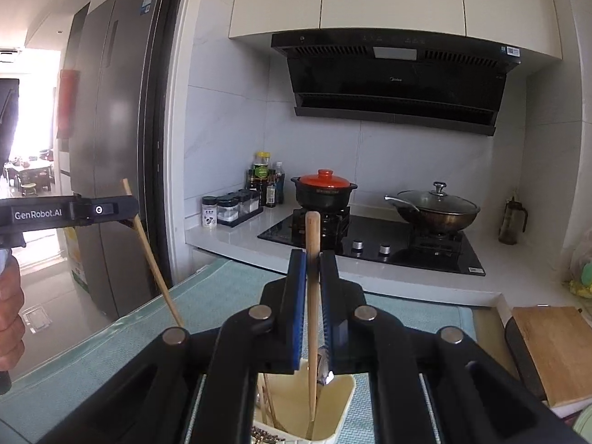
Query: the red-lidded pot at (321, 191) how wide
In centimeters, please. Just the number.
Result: 20.6
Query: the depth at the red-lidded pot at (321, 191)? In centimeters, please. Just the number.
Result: 97.6
